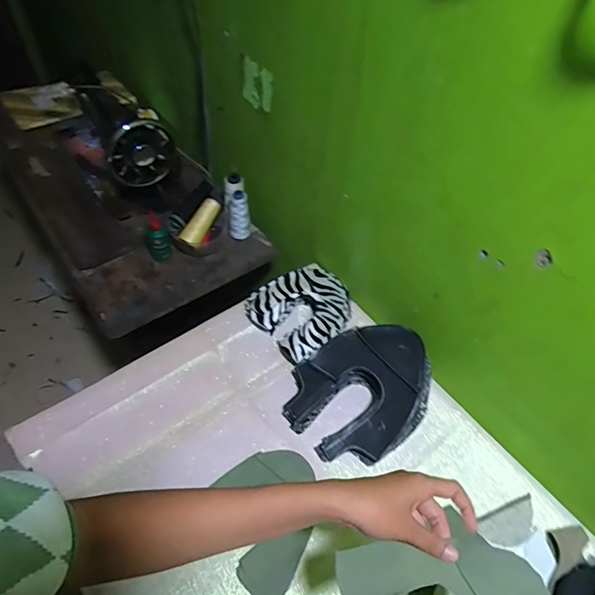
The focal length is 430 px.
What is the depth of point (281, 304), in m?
0.763
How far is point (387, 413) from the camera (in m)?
0.648
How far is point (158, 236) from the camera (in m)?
0.844
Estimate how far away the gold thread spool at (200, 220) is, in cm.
89.4
